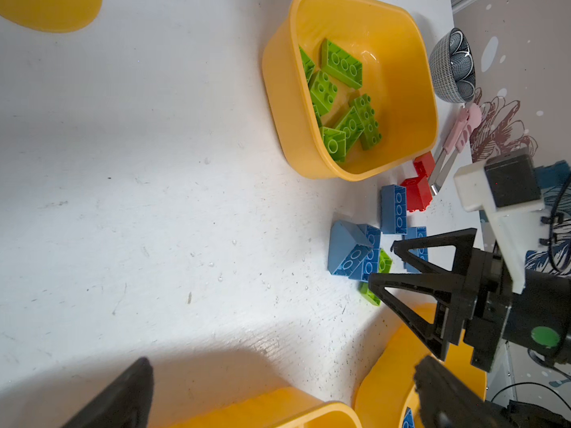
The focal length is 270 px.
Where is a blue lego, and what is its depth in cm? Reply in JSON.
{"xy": [394, 193], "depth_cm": 36.8}
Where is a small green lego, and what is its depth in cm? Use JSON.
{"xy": [324, 89], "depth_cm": 28.9}
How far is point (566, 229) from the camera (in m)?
0.563
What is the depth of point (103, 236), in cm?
18.4
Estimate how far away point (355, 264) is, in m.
0.317
